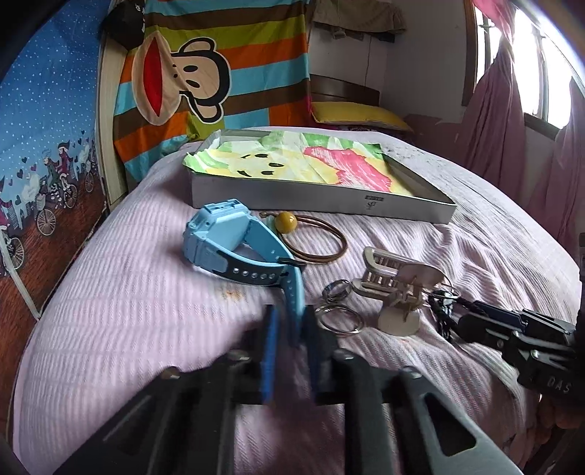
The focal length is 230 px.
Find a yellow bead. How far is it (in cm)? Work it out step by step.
Pixel: (285, 221)
Edges: (280, 212), (290, 232)
Span in the image = √((290 − 280)² + (232 − 212)²) = 22 px
Physical span ≈ 1.8 cm
Distance = focal length × physical span ÷ span in the image = 230 × 1.8 ÷ 22 = 18.8 cm
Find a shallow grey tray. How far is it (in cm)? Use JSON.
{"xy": [431, 205], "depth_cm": 24.2}
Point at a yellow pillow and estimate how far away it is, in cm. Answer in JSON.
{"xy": [325, 113], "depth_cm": 113.8}
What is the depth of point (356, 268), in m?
0.173
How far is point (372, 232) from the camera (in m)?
0.214
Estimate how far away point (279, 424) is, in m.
0.071
